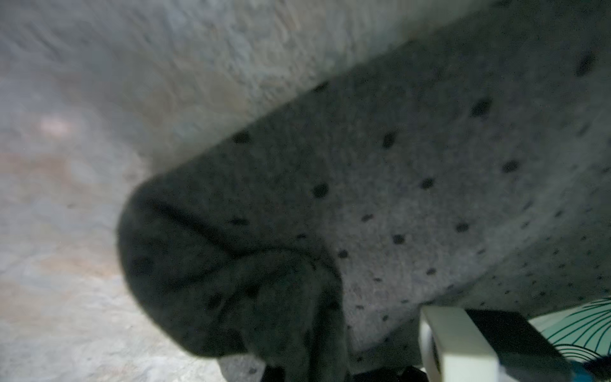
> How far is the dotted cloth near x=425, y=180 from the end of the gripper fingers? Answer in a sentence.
The gap between the jaw tips and the dotted cloth near x=425, y=180 is about 2.8 inches.
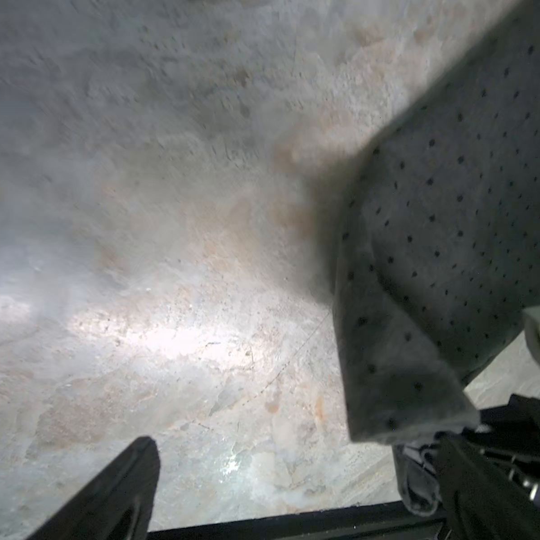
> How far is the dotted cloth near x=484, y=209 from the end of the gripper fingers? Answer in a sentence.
The gap between the jaw tips and the dotted cloth near x=484, y=209 is about 9.1 inches.
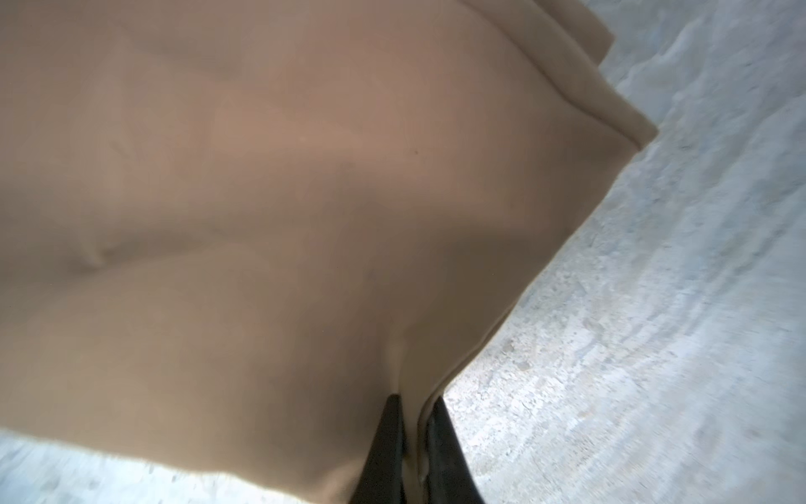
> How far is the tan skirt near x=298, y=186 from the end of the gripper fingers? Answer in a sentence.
The gap between the jaw tips and the tan skirt near x=298, y=186 is about 3.1 inches.
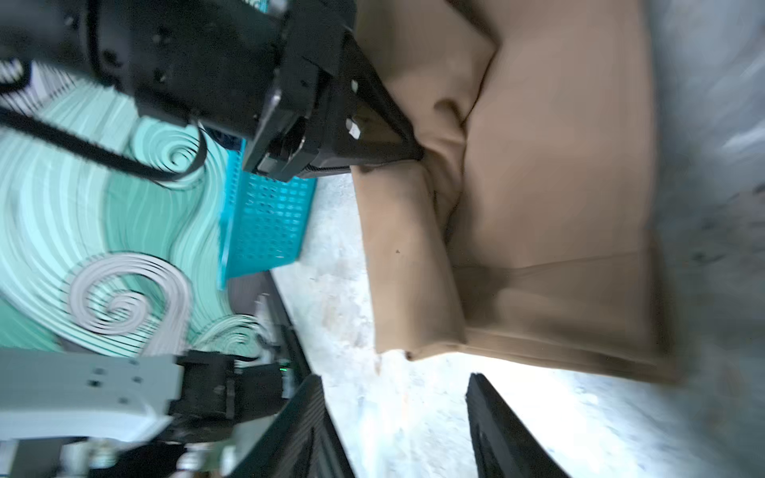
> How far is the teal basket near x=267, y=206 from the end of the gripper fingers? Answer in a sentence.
The gap between the jaw tips and the teal basket near x=267, y=206 is about 12.6 inches.
